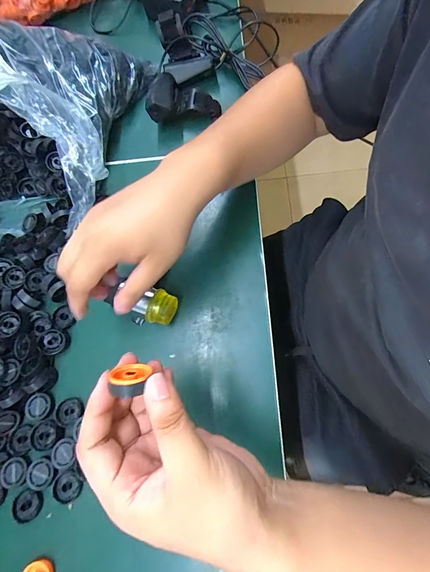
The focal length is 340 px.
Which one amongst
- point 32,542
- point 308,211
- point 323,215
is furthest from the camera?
point 308,211

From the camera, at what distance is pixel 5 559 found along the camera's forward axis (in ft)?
1.181

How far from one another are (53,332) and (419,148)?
1.290 feet

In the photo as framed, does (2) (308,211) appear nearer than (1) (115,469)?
No

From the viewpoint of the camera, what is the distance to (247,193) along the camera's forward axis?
15.80 inches

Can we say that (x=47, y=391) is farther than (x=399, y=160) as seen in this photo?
Yes

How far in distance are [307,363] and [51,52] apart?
530 millimetres

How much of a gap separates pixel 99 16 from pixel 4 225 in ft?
1.235

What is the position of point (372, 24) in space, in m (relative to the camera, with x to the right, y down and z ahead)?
(0.138, -0.230, 0.253)

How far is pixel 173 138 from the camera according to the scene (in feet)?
1.457

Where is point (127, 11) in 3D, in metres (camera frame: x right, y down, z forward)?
(-0.137, -0.431, 0.477)

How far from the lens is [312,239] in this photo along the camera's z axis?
0.504 meters

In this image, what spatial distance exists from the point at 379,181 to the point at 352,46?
5.05 inches

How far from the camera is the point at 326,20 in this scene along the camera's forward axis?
3.870ft

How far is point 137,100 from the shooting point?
0.446 metres

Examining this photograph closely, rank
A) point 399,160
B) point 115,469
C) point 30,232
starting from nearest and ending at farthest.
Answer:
point 115,469, point 399,160, point 30,232

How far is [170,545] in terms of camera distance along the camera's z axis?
8.77 inches

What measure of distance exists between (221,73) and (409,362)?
443mm

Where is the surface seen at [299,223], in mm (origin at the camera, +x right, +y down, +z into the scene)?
(149, -114, 574)

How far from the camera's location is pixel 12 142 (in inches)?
17.04

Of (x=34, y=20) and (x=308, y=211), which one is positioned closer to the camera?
(x=34, y=20)

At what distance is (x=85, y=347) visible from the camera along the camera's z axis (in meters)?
0.393

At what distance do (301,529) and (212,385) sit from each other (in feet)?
0.508
